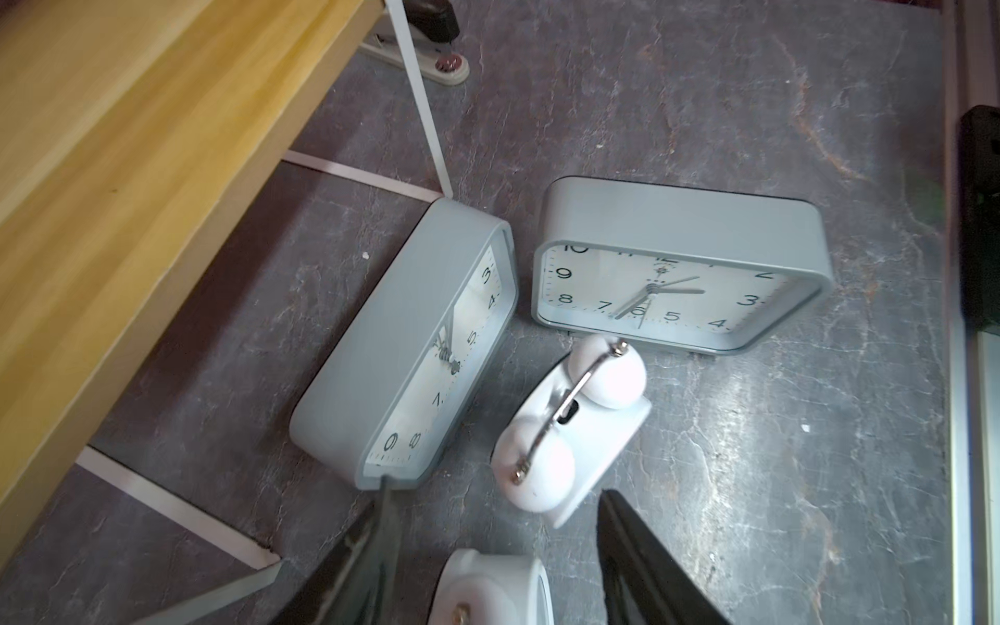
Operator: Give the lateral move that would center the gripper on the grey casing seen at 345,407. Reply in plain English.
Robot: 6.8cm to the left, roughly.
Operator: For alignment with the grey clock seen at 727,265, would you move the gripper left or right? Reply in plain English.
Robot: That's right.
Operator: Would the grey casing seen at 345,407 remain out ahead of the end effector after it moves 4cm forward? Yes or no?
Robot: Yes
Operator: Based on the hand-eye camera, up or down to aim at the grey clock seen at 727,265? Reply in plain English.
Robot: Up in the wrist-cam view.
Operator: From this vantage point, how far off is the grey clock seen at 727,265? Reply in plain English.
Robot: Looks like 16.8cm.
